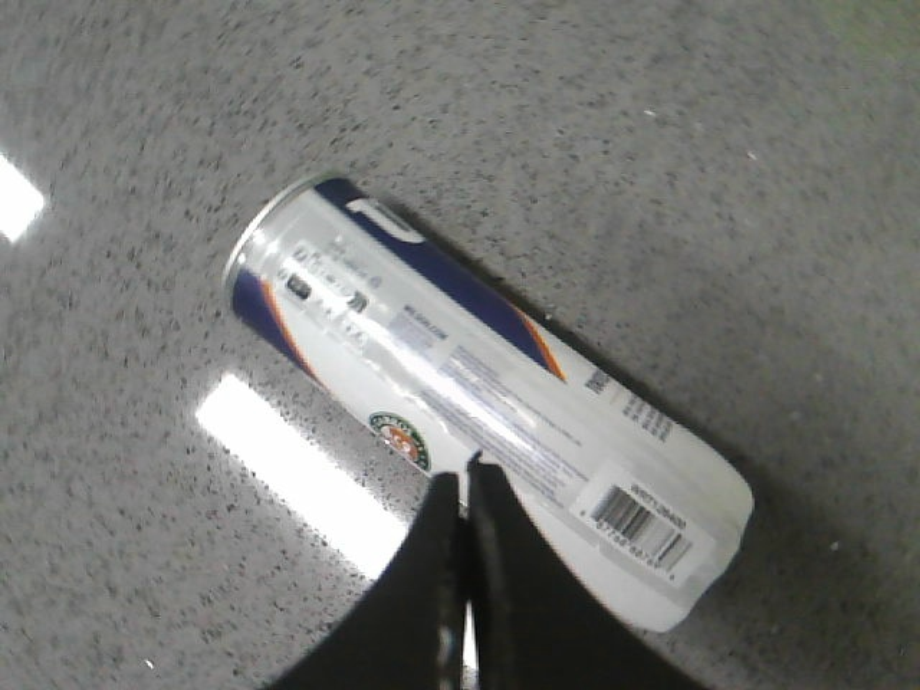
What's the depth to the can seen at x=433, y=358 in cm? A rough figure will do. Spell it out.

Twenty-five centimetres

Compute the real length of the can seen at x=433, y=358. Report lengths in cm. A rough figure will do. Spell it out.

Twenty centimetres

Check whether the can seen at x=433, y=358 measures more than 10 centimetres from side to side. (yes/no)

No

